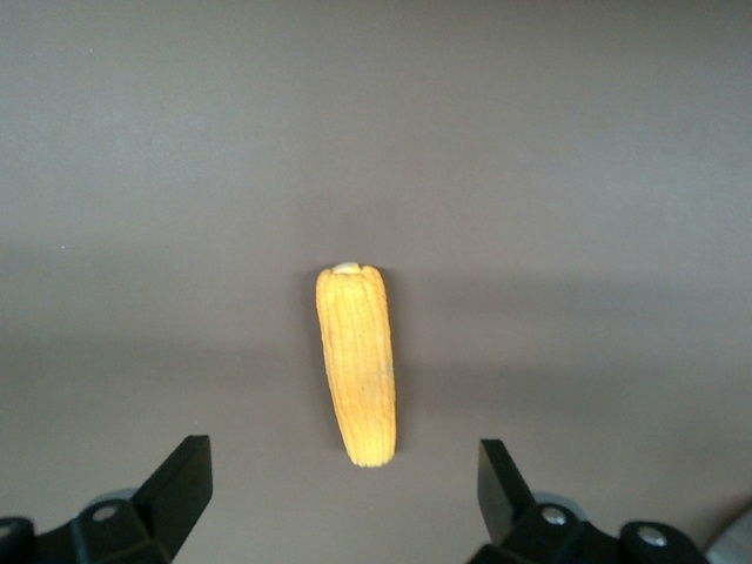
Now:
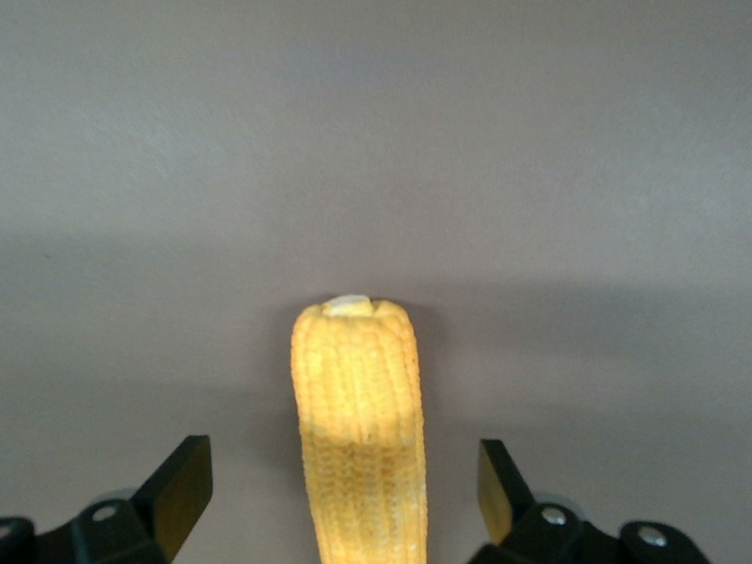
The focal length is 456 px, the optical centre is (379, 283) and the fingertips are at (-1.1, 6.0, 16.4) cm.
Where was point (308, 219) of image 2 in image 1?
[321, 219]
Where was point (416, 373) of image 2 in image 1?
[385, 305]
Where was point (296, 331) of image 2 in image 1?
[319, 282]
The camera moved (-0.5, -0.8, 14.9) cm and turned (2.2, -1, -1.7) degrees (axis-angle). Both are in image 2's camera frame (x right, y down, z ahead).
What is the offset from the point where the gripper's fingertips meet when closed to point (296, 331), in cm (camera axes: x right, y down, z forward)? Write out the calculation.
In image 1: (319, 282)
Lens distortion: small
With the camera's turn undone = (319, 282) rotated by (-2.2, 1, 1.7) degrees = (327, 298)
Parallax in y = 298 - 331 = -33 px
Pixels from centre = 298 - 283 = 15 px
Depth = (focal length * move down - pixels from centre * move ahead) / parallax = (456 * (-0.8) - 15 * 14.9) / (-33) = (-364.8 - 223.5) / (-33) = -588.3 / (-33) = 17.8 cm
Right of the camera = (x - centre x) * depth / focal length = (296 - 379) * 17.8 / 456 = -3.2 cm
Down from the camera = (y - centre y) * depth / focal length = (331 - 283) * 17.8 / 456 = 1.9 cm
Offset = (right, down, depth) - fingertips = (-3.2, 1.9, 17.8) - (-1.1, 6.0, 16.4) = (-2.1, -4.1, 1.4) cm
Between the fingers? no
